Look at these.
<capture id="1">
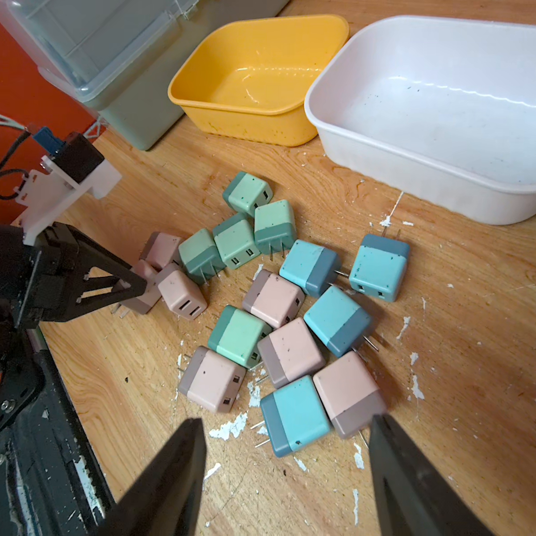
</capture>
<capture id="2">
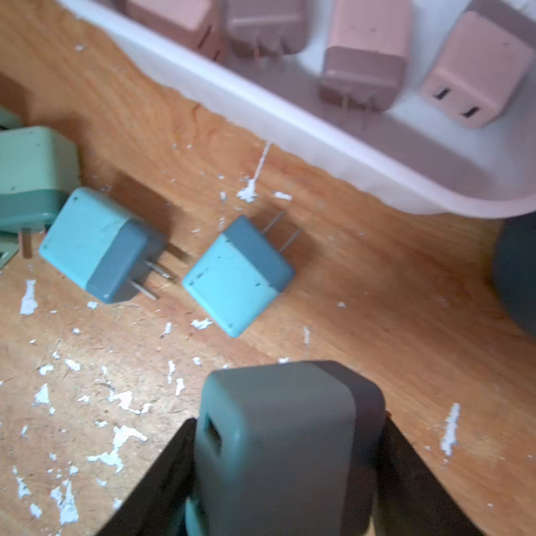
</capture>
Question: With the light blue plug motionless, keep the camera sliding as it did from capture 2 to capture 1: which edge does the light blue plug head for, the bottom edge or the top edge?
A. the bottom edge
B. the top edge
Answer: A.

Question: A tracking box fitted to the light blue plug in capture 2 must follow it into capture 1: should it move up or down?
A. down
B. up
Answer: A.

